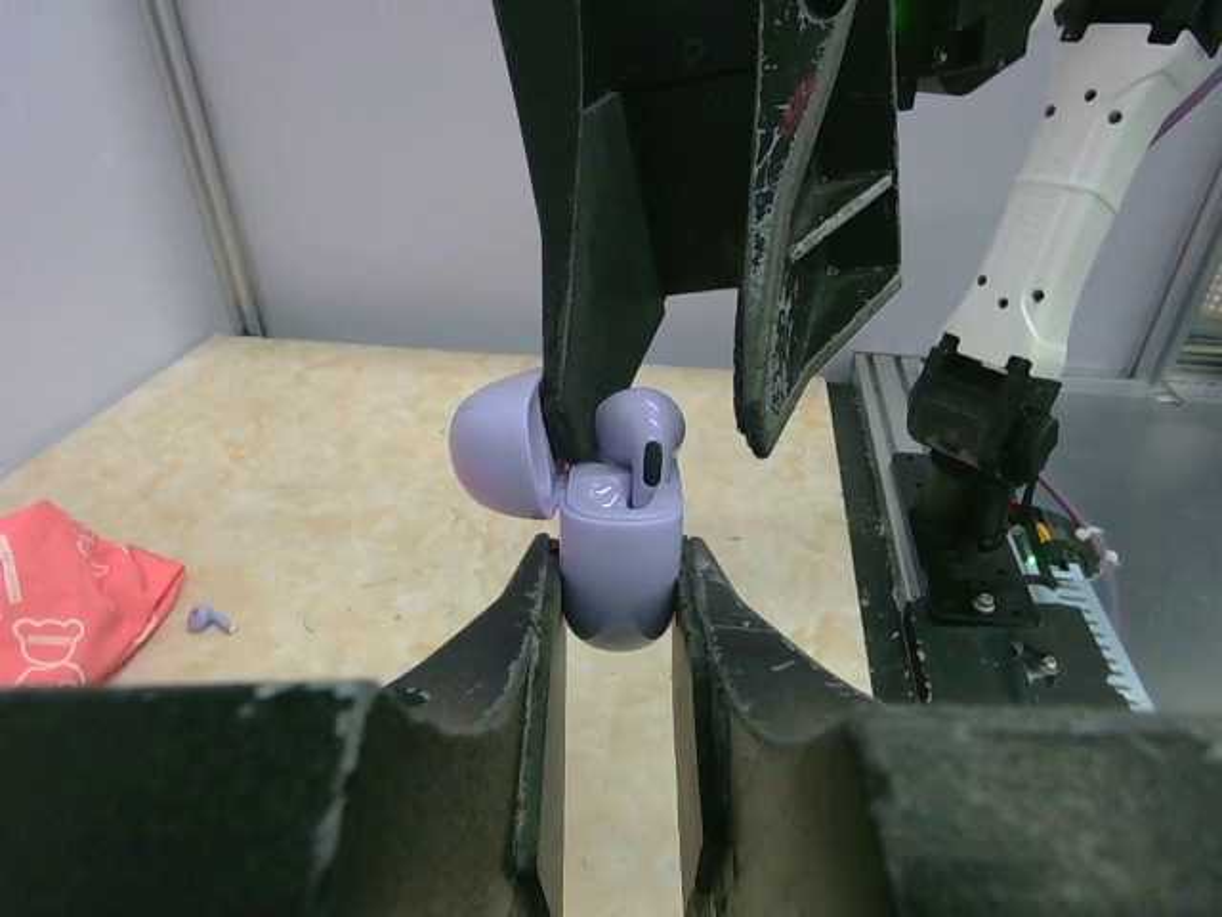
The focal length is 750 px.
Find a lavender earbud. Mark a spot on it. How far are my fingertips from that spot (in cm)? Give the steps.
Where the fingertips would meet: at (625, 556), depth ≈ 14.9 cm
Lavender earbud: at (638, 421), depth ≈ 12.5 cm
Ahead = object depth − fingertip depth = 12.5 − 14.9 = -2.4 cm
Right of the fingertips ≈ 0.2 cm
Down from the fingertips ≈ -2.6 cm
Distance = √(ahead² + right² + down²) = √((-2.4)² + 0.2² + (-2.6)²) = 3.5 cm
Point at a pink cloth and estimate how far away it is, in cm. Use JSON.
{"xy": [83, 597], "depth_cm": 43.5}
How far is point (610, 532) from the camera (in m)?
0.111
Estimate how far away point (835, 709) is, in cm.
6.9
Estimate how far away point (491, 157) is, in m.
0.768
